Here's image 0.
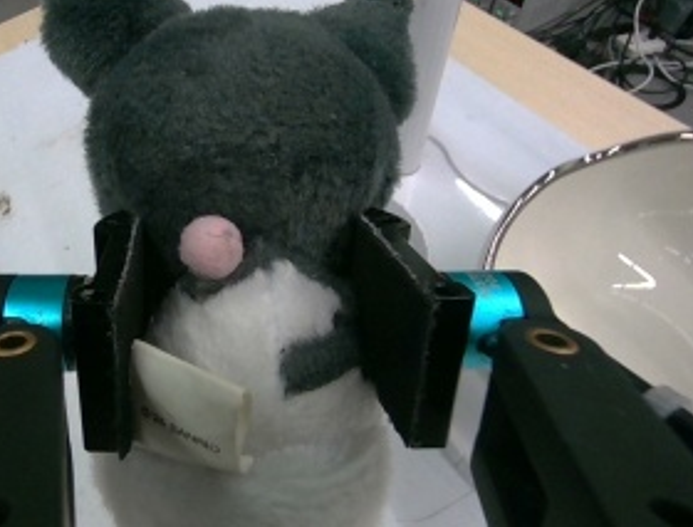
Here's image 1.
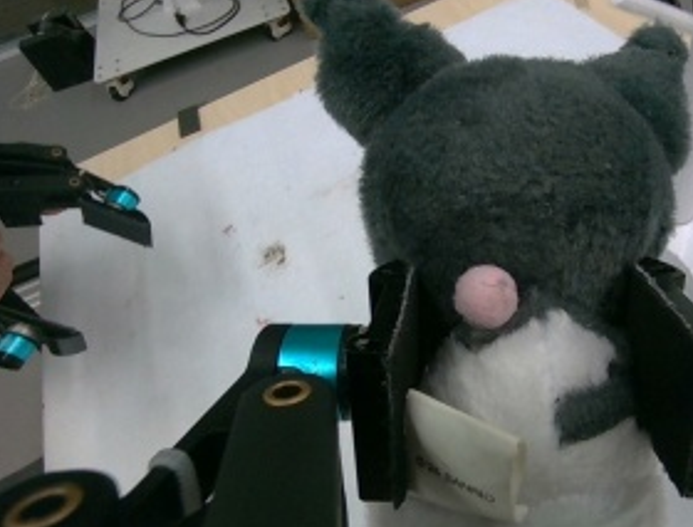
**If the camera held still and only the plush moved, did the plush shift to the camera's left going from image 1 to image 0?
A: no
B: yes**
B

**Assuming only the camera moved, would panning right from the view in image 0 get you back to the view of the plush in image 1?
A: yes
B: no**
B

